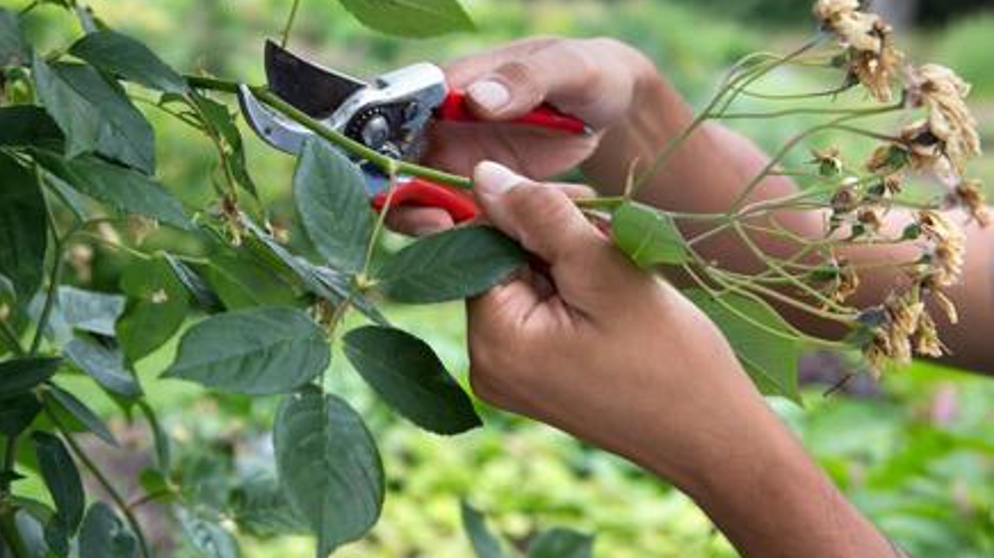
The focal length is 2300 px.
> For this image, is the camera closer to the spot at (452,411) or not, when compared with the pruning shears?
yes
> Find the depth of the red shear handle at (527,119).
1.353 m
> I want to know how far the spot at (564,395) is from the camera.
1.054 m
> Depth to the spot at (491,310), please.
1.040 m
